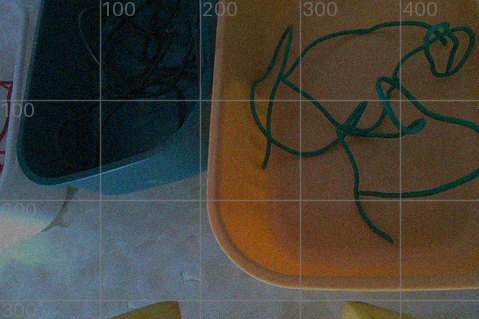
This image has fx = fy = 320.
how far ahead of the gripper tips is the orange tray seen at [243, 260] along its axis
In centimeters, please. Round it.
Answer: 6
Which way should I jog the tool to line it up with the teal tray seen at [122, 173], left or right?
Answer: left
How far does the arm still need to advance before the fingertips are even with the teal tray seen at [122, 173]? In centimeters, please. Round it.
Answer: 13
